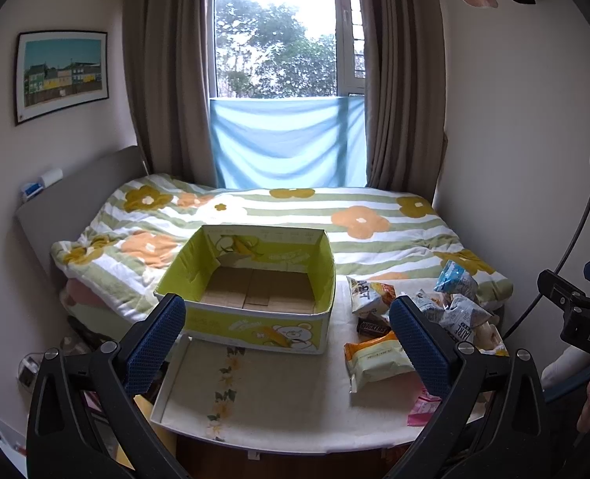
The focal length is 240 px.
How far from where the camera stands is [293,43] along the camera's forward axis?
132.6 cm

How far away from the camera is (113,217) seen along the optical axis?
107.9 centimetres

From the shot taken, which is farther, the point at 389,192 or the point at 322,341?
the point at 389,192

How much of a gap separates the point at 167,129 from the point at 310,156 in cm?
110.2

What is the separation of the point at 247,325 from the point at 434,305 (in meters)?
0.34

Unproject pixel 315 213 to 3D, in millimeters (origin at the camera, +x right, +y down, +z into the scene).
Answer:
(108, -139, 1270)

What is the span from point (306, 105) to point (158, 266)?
4.523 ft

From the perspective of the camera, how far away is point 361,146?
5.302 feet

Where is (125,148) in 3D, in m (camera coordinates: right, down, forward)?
(-1.223, -0.647, 1.339)

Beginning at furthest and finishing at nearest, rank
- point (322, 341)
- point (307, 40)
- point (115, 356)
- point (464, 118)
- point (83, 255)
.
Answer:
point (307, 40), point (464, 118), point (83, 255), point (322, 341), point (115, 356)

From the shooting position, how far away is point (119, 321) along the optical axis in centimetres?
70.6

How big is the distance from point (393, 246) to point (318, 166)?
35.61 inches

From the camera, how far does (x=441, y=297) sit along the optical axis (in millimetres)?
498

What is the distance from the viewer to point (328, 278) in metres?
0.47

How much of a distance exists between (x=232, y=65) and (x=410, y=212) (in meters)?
1.61

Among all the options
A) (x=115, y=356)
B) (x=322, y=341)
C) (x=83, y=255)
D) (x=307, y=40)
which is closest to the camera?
(x=115, y=356)

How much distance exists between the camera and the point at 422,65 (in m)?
1.09

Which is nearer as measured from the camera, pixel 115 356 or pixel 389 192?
pixel 115 356

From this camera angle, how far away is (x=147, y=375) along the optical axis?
0.231 feet

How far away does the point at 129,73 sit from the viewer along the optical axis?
124.8 cm

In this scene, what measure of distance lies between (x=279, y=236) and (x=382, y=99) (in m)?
1.29

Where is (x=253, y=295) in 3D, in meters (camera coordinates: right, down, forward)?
(-0.097, 0.133, 0.556)

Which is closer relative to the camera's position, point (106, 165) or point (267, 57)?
point (106, 165)
